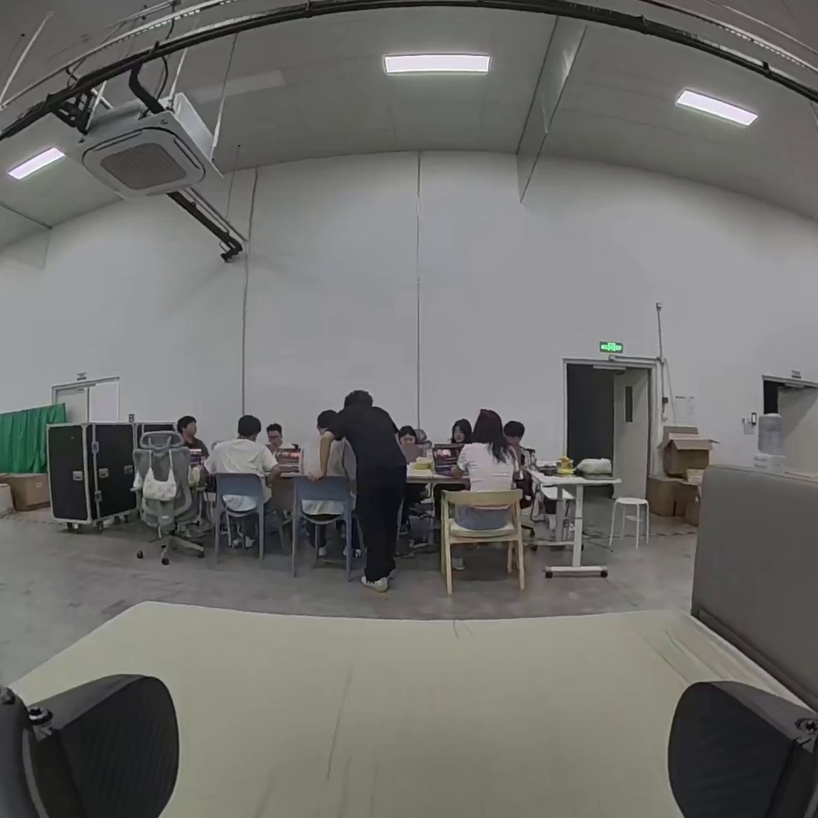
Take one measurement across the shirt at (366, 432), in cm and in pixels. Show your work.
Real size ≈ 54.3 cm
Edges: (347, 407), (392, 468)
Size in pixels = √((392 - 347)² + (468 - 407)²) = 76 px
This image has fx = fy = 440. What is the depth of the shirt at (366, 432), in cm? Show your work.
Distance from the camera = focal length × real size / size in pixels = 440 × 54.3 / 76 = 314.4 cm
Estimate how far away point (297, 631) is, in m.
1.282
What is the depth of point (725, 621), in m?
1.096
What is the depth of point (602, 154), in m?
5.385
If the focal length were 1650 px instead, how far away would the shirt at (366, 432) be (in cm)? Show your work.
Distance from the camera = focal length × real size / size in pixels = 1650 × 54.3 / 76 = 1178.9 cm
